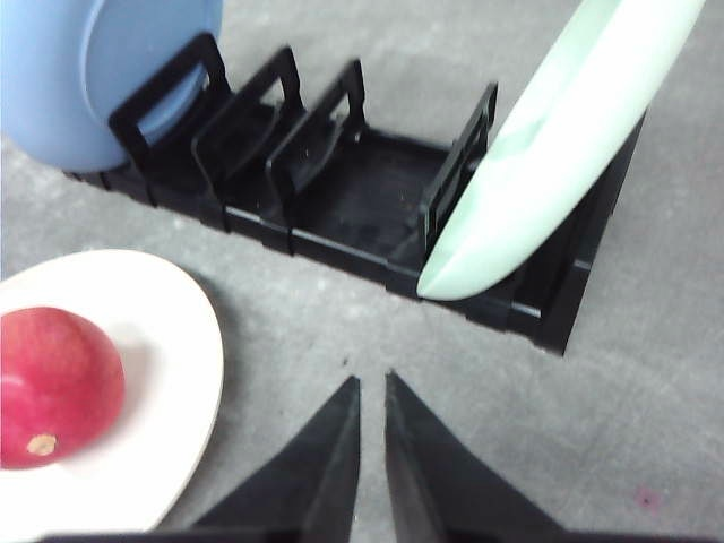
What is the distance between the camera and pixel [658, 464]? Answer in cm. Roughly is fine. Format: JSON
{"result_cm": 23}
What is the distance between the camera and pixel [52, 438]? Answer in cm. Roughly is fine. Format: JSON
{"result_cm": 24}
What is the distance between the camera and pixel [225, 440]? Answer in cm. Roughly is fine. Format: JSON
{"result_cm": 27}
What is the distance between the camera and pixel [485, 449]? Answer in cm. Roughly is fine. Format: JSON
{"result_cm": 25}
